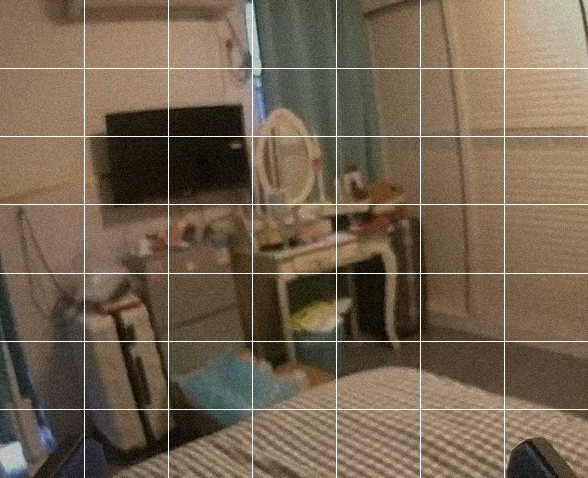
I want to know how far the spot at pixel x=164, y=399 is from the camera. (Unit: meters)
Approximately 1.89 m.
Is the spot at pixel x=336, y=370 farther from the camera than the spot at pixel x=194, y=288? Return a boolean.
true
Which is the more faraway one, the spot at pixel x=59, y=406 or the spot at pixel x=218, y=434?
That would be the spot at pixel x=59, y=406.
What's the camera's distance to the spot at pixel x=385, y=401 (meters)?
Somewhere near 0.84 m.
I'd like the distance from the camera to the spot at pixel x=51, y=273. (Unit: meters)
About 1.99 m from the camera.
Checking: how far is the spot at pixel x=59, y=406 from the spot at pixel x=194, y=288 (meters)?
About 0.87 m.
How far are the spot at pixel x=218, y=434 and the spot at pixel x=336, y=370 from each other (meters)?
Approximately 1.72 m.
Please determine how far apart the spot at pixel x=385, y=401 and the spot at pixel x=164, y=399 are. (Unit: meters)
1.32 m
